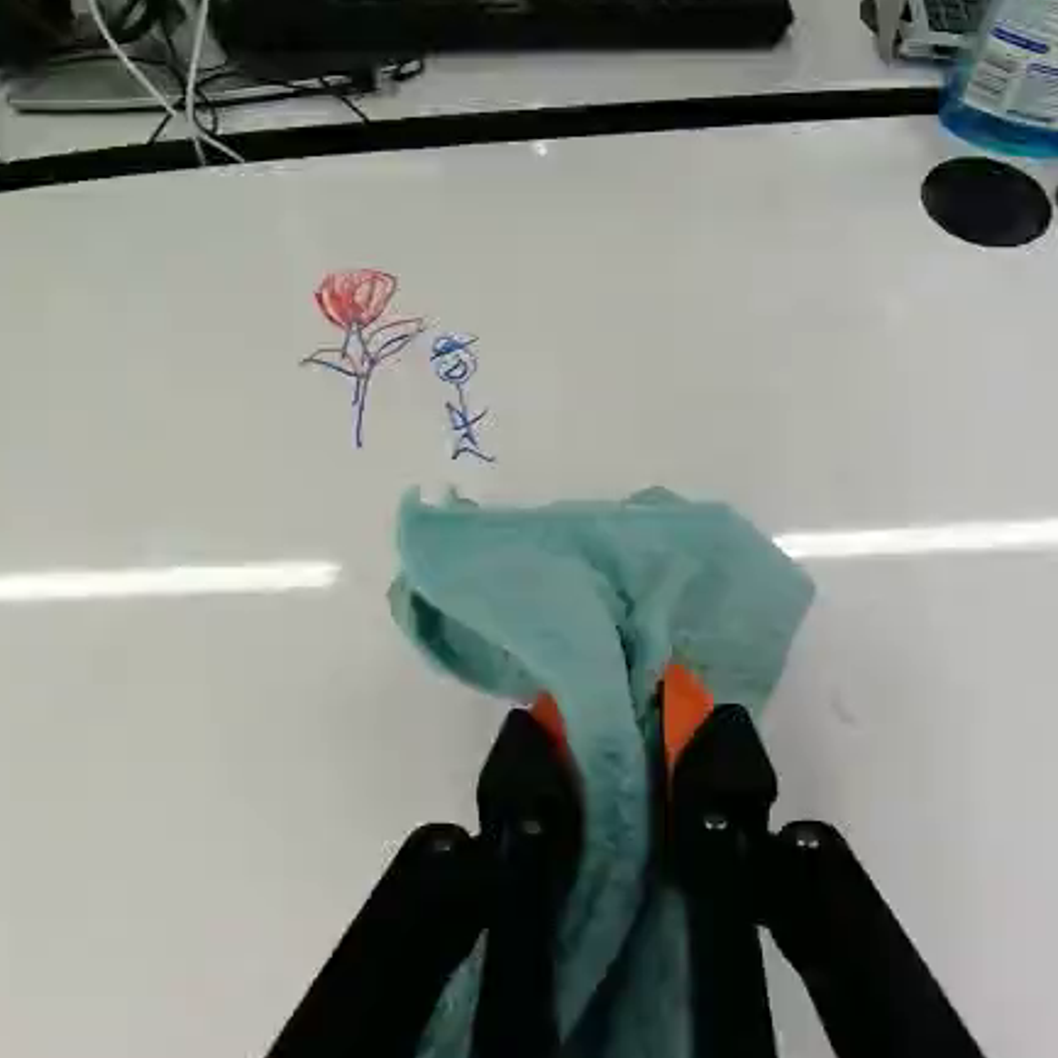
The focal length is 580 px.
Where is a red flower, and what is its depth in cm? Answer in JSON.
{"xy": [355, 296], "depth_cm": 38.2}
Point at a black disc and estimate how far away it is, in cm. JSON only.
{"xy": [978, 199], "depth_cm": 40.6}
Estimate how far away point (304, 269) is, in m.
0.391
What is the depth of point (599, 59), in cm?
45.9
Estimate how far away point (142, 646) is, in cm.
30.0
